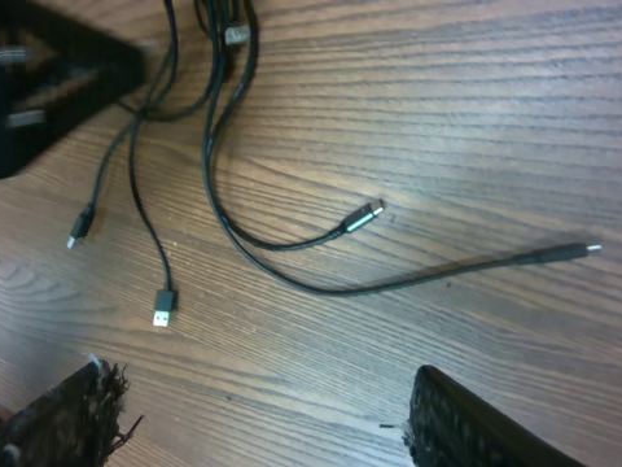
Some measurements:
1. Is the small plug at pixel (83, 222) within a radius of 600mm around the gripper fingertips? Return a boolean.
true
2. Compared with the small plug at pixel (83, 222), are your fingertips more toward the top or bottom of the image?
bottom
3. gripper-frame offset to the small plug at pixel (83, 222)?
left by 180mm / down by 86mm / forward by 291mm
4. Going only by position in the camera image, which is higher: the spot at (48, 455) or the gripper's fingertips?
the gripper's fingertips
